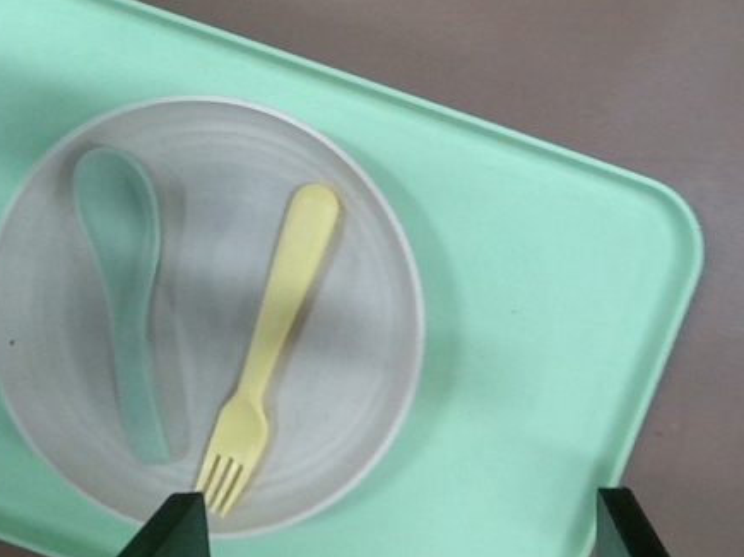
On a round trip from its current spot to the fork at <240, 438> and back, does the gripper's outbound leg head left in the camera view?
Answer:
yes
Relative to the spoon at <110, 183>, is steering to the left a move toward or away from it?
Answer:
toward
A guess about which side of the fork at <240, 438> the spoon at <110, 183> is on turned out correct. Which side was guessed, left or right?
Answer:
left
